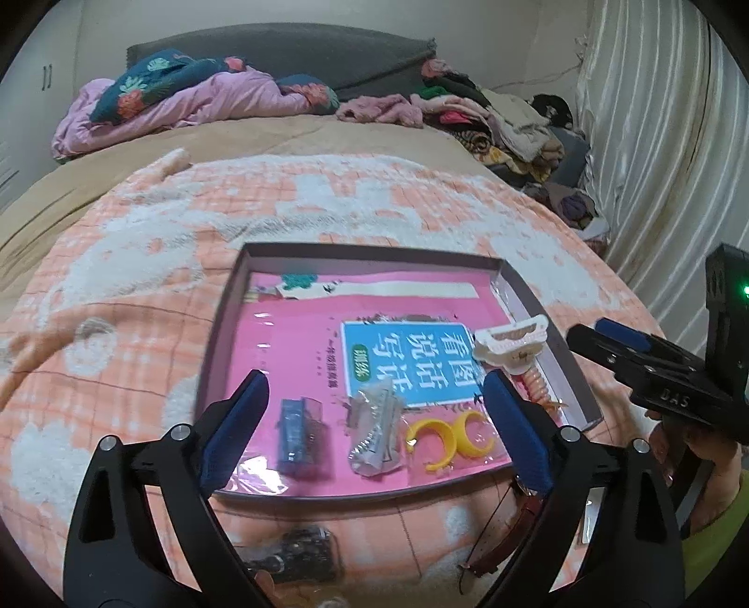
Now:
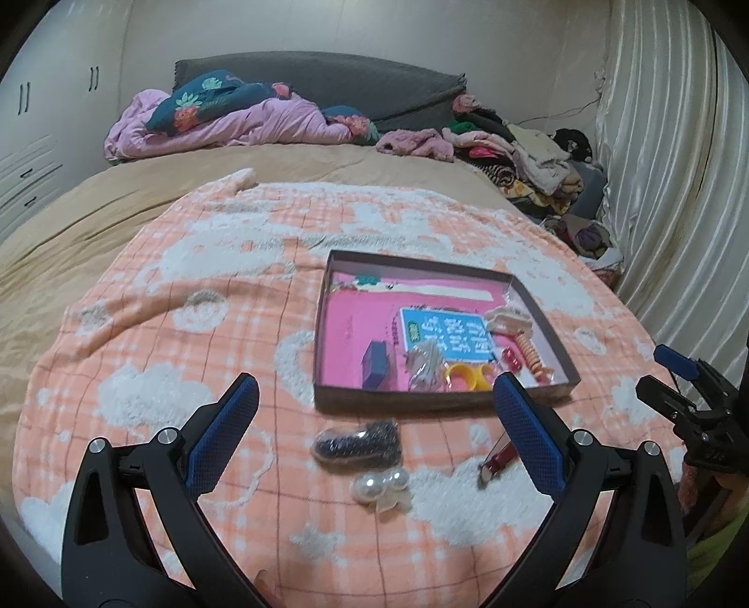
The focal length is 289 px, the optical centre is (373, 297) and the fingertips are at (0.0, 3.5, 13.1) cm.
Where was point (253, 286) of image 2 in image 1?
[141, 309]
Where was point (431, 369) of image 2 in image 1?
[383, 439]
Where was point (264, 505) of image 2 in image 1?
out of view
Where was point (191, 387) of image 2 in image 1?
[79, 457]
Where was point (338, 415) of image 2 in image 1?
[247, 510]
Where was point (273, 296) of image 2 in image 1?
[165, 320]
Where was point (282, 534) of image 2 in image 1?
out of view
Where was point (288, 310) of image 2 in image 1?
[184, 339]
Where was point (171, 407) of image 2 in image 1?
[62, 484]
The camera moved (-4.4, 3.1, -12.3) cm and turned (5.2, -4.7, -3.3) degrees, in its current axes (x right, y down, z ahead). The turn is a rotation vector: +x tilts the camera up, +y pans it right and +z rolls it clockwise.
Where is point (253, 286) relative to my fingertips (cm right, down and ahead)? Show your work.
Same point in image 1: (141, 309)
Lens distortion: too large to triangulate
Estimated depth ≈ 33.7 cm
Right of the camera ≈ -14.9 cm
Down from the camera ≈ -1.3 cm
From the fingertips = (right, down, depth) - fingertips = (-14.9, -1.3, 33.7) - (0.0, 3.5, 13.1) = (-14.9, -4.8, 20.6) cm
If I closed now, would that point be between the fingertips? no
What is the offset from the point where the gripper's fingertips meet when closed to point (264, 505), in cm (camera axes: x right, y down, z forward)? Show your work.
Same point in image 1: out of view, so can't triangulate
Estimated depth ≈ 16.8 cm
Right of the camera ≈ -8.4 cm
Down from the camera ≈ 16.0 cm
From the fingertips = (right, down, depth) - fingertips = (-8.4, 16.0, 16.8) - (0.0, 3.5, 13.1) = (-8.4, 12.5, 3.7) cm
If I closed now, would that point be between the fingertips? no
